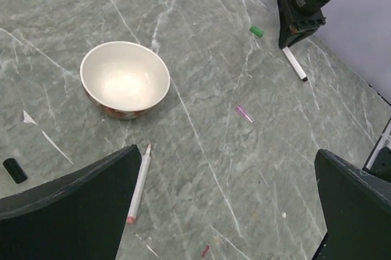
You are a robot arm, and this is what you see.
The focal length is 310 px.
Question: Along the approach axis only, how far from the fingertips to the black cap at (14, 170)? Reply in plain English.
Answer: Still 9.5 centimetres.

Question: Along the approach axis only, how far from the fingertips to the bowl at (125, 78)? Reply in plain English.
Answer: Still 25.3 centimetres.

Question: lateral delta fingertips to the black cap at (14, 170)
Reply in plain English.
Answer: Best guess: 26.1 centimetres to the left.

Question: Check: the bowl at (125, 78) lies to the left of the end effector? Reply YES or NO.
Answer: YES

